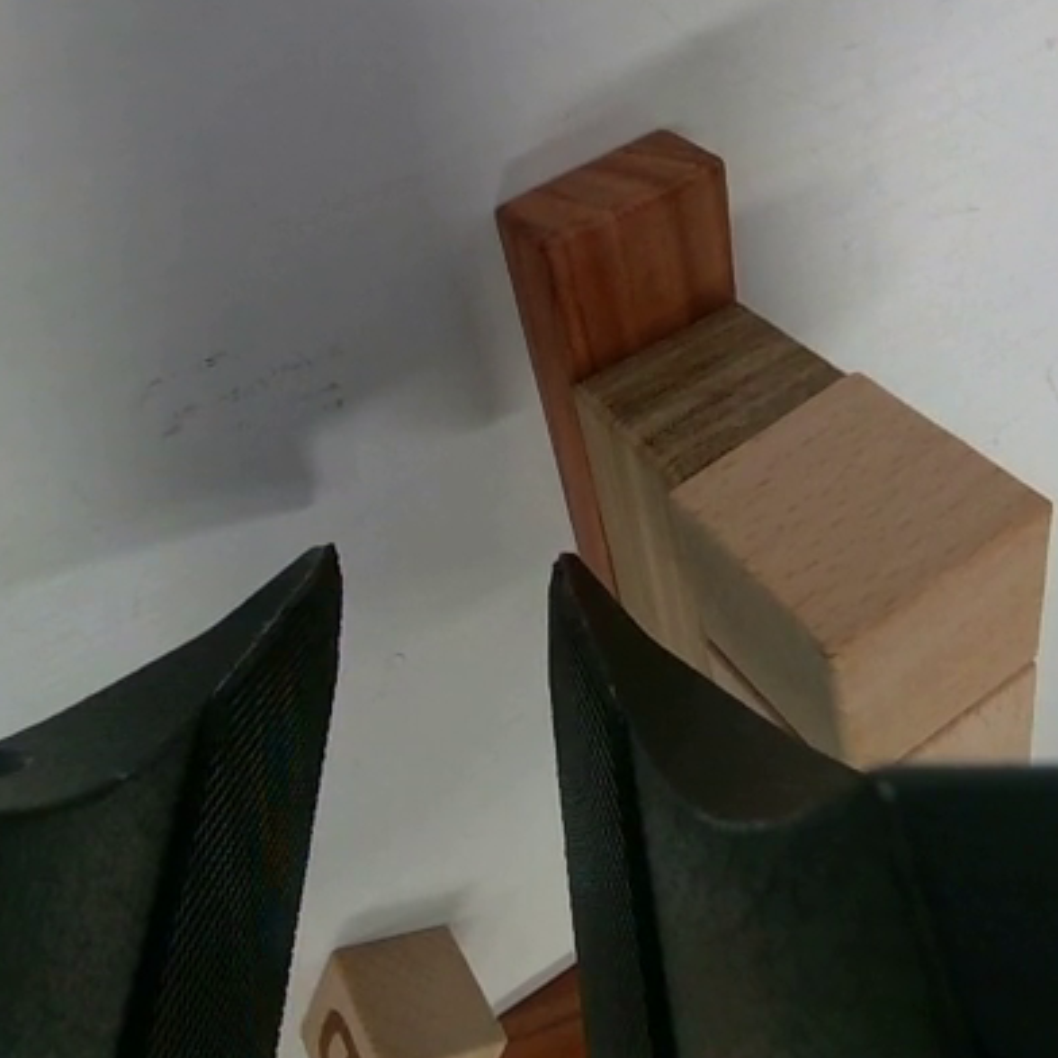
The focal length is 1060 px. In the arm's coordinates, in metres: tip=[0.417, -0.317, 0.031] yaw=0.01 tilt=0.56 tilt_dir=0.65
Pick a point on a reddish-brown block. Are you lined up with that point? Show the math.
Reddish-brown block: at (614, 290)
Where the gripper would land: (382, 491)
Error right in the image ≈ 0.029 m
Error up in the image ≈ 0.035 m
Image right, in the arm's axes = (cos(yaw), sin(yaw)) = (cos(0.01), sin(0.01)) = (1.000, 0.010)
Image up, in the arm's axes = (-sin(yaw), cos(yaw)) = (-0.010, 1.000)
Move = error right · image right + error up · image up = 0.029 · (1.000, 0.010) + 0.035 · (-0.010, 1.000) = (0.029, 0.035) m
Goal = tip + move = (0.417, -0.317) + (0.029, 0.035) = (0.446, -0.282) m
Distance to move = √(0.029² + 0.035²) = 0.045 m
Lined up (within 0.02 m)? 0.045 ≥ 0.02, so no
